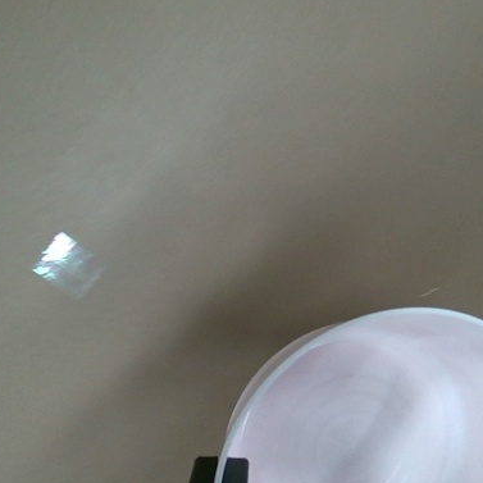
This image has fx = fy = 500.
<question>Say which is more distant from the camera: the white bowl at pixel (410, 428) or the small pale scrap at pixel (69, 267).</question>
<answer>From the camera's viewpoint, the farther of the white bowl at pixel (410, 428) and the small pale scrap at pixel (69, 267) is the small pale scrap.</answer>
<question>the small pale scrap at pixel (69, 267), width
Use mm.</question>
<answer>Edge to edge, the small pale scrap at pixel (69, 267) spans 31 mm.</answer>
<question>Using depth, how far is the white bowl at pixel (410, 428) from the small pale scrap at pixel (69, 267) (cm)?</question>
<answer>The vector from the white bowl at pixel (410, 428) to the small pale scrap at pixel (69, 267) has a length of 18.9 cm.</answer>
